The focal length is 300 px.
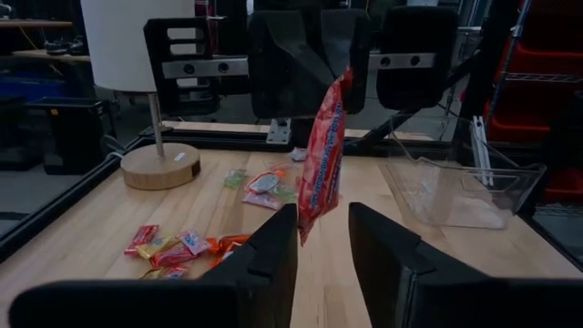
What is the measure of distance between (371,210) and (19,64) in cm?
393.4

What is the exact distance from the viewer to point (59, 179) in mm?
2155

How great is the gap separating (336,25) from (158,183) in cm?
44.6

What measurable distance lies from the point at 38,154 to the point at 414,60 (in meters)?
2.949

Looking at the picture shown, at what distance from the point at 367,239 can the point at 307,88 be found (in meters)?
0.074

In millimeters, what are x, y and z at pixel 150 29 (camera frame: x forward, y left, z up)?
(163, 80, 77)

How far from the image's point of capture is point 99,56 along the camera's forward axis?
423 mm

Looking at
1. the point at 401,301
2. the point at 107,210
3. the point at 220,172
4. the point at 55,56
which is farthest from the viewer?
the point at 55,56

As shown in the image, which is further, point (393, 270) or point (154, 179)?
point (154, 179)

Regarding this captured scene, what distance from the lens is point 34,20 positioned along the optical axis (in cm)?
289.7

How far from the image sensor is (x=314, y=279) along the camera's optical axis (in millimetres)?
349

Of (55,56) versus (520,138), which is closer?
(520,138)

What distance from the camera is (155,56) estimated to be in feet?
0.556

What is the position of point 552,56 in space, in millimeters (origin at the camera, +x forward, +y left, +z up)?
(1281, -1136, 486)

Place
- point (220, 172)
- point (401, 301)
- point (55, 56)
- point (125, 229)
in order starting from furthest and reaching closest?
1. point (55, 56)
2. point (220, 172)
3. point (125, 229)
4. point (401, 301)

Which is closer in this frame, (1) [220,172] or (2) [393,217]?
(2) [393,217]

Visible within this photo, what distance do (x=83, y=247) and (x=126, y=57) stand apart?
10.45 inches

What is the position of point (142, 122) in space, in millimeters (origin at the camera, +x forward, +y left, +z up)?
(2999, 1543, 451)

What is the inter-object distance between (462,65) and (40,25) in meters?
3.732

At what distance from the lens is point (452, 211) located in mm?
440

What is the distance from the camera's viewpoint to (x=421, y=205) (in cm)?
46.1

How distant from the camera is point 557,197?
166.0cm

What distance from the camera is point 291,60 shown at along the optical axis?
0.454 feet
